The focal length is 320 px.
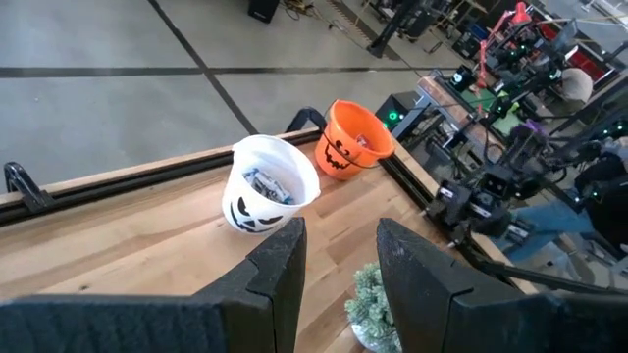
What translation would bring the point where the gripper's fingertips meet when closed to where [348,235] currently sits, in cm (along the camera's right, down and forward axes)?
(5.9, 10.0, 55.8)

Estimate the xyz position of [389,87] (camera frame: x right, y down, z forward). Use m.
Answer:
(0.925, -1.155, 4.010)

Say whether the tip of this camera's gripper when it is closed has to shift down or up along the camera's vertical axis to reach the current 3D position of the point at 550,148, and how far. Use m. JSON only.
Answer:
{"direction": "up", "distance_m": 0.096}

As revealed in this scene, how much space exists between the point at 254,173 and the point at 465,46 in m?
5.965

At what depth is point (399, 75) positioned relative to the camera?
455.2 cm

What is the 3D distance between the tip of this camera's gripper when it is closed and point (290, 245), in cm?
3.3

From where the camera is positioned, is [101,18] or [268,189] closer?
[268,189]

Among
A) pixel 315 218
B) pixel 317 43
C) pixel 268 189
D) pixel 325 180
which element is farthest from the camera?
pixel 317 43

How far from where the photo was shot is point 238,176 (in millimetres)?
466

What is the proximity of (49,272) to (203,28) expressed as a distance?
2.697 meters

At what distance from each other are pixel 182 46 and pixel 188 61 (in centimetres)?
17.6

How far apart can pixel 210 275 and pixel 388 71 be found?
4.425 metres

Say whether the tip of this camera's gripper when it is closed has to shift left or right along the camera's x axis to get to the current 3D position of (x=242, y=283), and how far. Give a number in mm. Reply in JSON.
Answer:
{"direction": "left", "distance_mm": 24}

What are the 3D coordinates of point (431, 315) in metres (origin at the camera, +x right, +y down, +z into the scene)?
(0.025, 0.030, 0.069)

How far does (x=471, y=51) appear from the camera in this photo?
540.8cm

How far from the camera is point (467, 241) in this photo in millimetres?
847

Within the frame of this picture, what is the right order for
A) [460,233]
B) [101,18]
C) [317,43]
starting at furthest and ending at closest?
[317,43], [101,18], [460,233]

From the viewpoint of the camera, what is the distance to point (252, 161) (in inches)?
22.30

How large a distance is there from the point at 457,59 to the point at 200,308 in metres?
6.545

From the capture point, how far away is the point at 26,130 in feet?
4.387

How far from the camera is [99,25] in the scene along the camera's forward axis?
6.571 ft

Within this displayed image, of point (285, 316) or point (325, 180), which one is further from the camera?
point (325, 180)

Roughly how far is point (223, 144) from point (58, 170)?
2.606 feet

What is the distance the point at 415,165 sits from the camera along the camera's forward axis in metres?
1.021

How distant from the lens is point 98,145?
4.788 ft

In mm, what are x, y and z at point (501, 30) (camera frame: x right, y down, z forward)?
(1385, -1104, 2341)

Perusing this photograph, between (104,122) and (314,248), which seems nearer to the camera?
(314,248)
